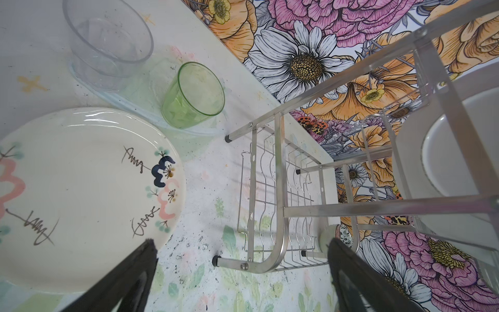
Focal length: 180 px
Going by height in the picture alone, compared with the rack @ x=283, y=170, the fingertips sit lower.
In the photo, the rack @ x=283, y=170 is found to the right of the gripper.
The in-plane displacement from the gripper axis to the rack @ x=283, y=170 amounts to 6.2 cm right and 5.4 cm down.
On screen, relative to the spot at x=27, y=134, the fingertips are lower.
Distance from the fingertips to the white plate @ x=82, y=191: 22.9 cm.
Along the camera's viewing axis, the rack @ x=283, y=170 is 25.9 cm out.
